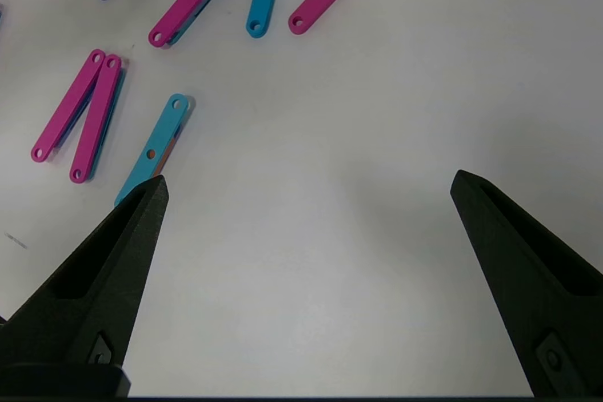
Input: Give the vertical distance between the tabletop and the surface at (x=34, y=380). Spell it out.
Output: two hundred thirty-two millimetres
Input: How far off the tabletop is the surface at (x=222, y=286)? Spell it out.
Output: zero millimetres
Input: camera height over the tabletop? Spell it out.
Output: two hundred eighty-six millimetres
